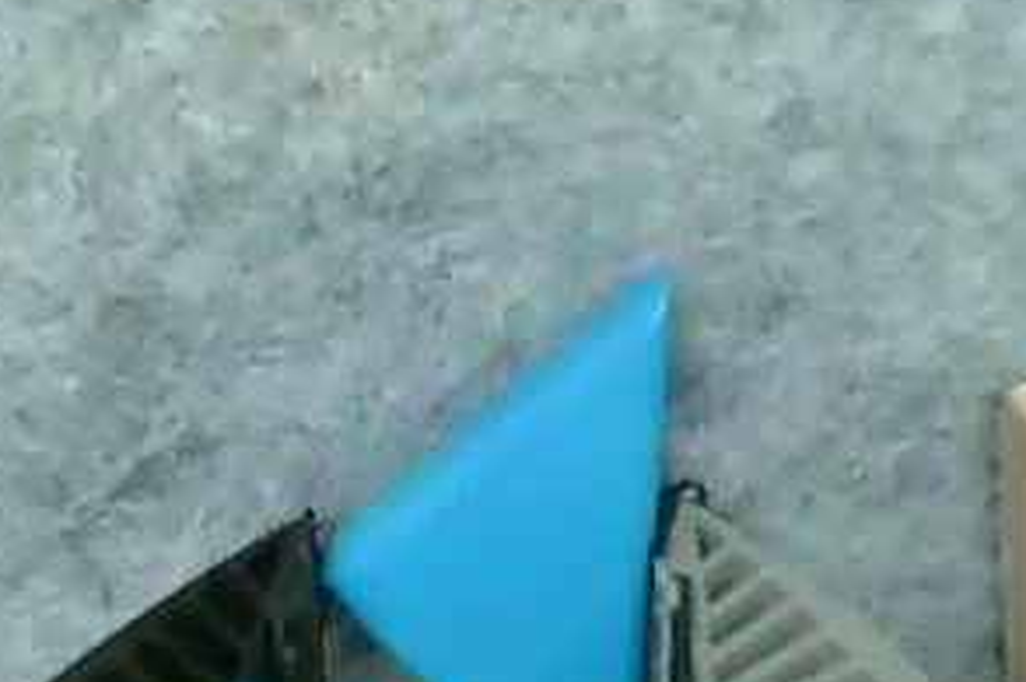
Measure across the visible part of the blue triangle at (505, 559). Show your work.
True size ≈ 2.4 cm
Opposite edges: (329, 546), (650, 570)
Apparent size = √((650 - 329)² + (570 - 546)²) = 322 px
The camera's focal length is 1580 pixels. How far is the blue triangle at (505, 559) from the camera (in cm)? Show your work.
Distance from the camera = focal length × true size / apparent size = 1580 × 2.4 / 322 = 11.8 cm
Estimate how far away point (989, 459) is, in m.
0.120
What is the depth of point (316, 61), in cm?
11.1
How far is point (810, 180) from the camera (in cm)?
11.3
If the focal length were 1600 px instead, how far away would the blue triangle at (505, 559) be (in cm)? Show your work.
Distance from the camera = focal length × true size / apparent size = 1600 × 2.4 / 322 = 11.9 cm
